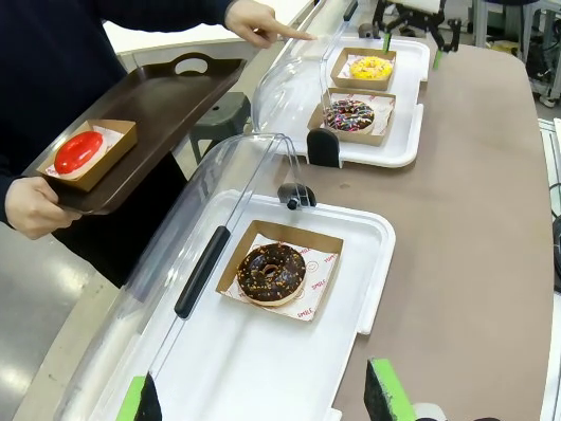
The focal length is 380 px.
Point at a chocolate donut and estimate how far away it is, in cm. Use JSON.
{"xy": [271, 274], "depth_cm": 51.2}
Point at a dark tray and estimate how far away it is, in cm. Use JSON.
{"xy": [165, 101], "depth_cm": 61.1}
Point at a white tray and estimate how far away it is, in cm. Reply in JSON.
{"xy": [248, 376], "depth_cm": 46.8}
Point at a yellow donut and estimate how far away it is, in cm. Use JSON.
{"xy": [371, 68], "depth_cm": 71.7}
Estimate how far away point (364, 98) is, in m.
0.703
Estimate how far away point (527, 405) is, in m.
0.359
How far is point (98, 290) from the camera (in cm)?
180.9
